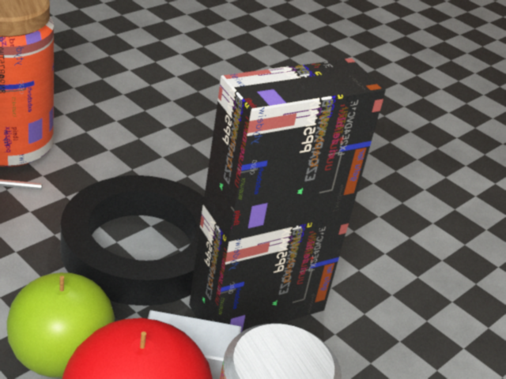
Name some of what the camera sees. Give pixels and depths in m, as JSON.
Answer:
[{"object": "box", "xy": [281, 189], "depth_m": 0.492}]

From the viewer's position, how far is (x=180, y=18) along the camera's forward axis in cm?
91.2

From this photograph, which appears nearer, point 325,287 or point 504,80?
point 325,287

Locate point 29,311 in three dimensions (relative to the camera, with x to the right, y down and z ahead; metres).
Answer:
(-0.127, 0.070, 0.482)

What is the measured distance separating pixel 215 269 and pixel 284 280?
50mm

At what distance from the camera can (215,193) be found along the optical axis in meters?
0.503

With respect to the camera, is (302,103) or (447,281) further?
(447,281)

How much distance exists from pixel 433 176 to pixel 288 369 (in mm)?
411

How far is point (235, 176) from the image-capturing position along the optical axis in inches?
18.69

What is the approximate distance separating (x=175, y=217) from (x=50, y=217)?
0.092 m

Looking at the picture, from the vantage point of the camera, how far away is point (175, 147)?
2.368ft

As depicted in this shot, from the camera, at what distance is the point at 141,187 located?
0.632 m

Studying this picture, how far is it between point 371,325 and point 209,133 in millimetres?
245

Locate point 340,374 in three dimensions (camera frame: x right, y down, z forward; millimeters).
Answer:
(39, 82, 375)

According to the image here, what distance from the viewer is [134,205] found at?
63.7 cm

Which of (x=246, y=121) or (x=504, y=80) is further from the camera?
(x=504, y=80)

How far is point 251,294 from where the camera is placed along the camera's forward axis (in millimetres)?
540

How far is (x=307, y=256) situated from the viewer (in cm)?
54.3
